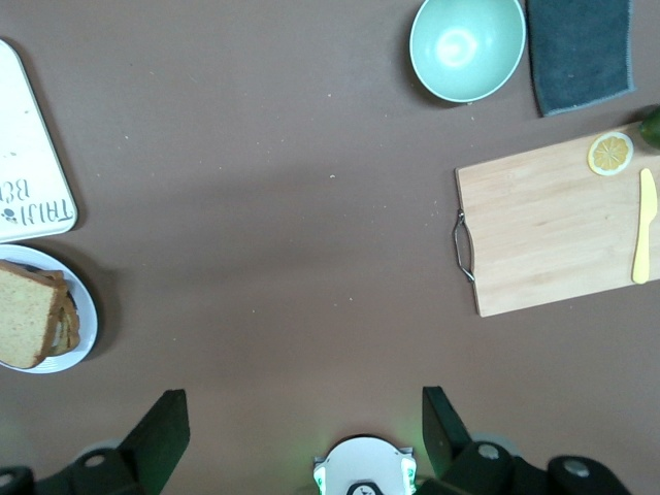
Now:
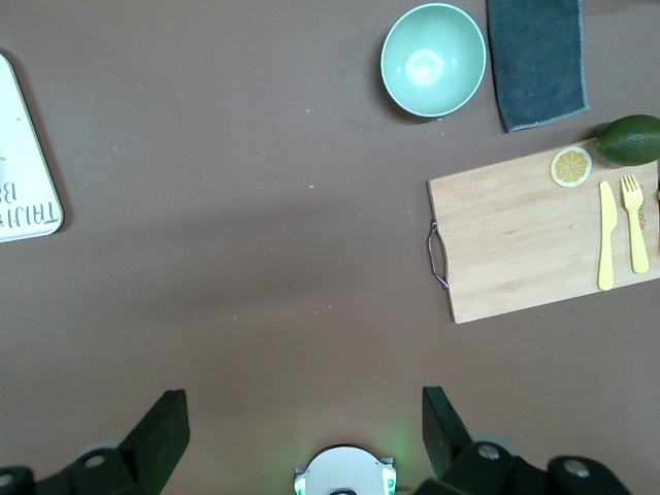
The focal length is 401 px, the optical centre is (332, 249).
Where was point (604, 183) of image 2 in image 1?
[646, 170]
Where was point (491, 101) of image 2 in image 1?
[526, 83]
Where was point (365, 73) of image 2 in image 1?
[391, 54]
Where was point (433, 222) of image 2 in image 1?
[460, 212]
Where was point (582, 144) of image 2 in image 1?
[624, 129]
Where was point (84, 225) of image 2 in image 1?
[97, 217]
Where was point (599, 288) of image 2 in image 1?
[633, 281]
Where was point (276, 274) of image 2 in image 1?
[296, 267]
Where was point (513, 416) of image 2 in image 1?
[536, 408]
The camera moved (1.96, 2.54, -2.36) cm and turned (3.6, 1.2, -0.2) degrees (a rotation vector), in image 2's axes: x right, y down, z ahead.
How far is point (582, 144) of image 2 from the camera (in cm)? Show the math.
In image 1: (624, 129)
Lens distortion: small
Without the rotation = (624, 129) rotated by (-3.6, -1.2, 0.2) degrees = (607, 158)
Parallax in x = 607 - 582 = 25 px
Pixels from centre = 607 - 332 = 275 px
Depth = (focal length * move right - pixels from centre * move ahead) / parallax = (401 * 1.96 - 275 * (-2.36)) / 25 = (785.96 - (-649)) / 25 = 1434.96 / 25 = 57.4 cm
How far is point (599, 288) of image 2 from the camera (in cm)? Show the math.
In image 1: (633, 281)
Lens distortion: small
Without the rotation = (633, 281) rotated by (-3.6, -1.2, 0.2) degrees = (622, 307)
Parallax in x = 622 - 599 = 23 px
Pixels from centre = 622 - 332 = 290 px
Depth = (focal length * move right - pixels from centre * move ahead) / parallax = (401 * 1.96 - 290 * (-2.36)) / 23 = (785.96 - (-684.4)) / 23 = 1470.36 / 23 = 63.9 cm
